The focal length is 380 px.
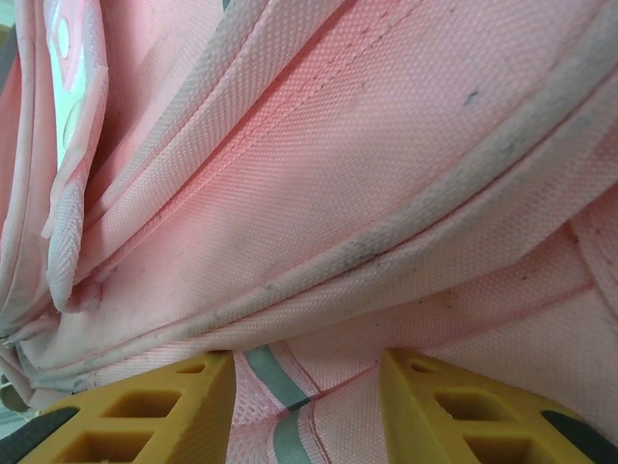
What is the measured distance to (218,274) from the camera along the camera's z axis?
0.273ft

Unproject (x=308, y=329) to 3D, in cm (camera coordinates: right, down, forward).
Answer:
(0.0, 2.0, 7.6)

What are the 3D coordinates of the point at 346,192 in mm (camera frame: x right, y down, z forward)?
(6, -6, 63)

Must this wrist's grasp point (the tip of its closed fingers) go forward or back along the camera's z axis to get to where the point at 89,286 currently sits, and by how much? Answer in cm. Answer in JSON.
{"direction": "forward", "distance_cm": 3.2}

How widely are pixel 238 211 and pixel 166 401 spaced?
0.131 feet

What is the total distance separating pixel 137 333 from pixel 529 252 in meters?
0.10

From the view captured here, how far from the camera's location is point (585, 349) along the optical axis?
62mm

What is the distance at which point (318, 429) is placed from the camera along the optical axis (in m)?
0.09

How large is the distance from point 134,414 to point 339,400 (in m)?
0.05

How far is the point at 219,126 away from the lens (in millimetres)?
74

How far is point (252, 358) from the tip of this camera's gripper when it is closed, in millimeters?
18

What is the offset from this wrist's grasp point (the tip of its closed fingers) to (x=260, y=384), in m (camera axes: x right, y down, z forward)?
(-0.015, 0.006, 0.009)

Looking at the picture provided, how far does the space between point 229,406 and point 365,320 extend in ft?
0.12

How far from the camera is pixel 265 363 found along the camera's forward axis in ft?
0.33

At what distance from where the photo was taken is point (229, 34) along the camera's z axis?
0.208ft

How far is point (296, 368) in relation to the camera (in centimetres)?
9.7

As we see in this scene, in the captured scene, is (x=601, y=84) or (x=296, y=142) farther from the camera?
(x=296, y=142)

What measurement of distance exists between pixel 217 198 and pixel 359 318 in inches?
1.61

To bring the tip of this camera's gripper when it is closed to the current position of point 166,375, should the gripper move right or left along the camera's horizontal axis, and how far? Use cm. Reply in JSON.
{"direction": "left", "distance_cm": 3.0}

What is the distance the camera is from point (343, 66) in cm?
6.3

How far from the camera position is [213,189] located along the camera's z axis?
84mm

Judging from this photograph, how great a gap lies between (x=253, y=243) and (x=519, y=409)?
57 millimetres

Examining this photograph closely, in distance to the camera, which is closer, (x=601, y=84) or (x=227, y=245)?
(x=601, y=84)

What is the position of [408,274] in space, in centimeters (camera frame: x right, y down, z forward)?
(1.6, 0.7, 6.1)
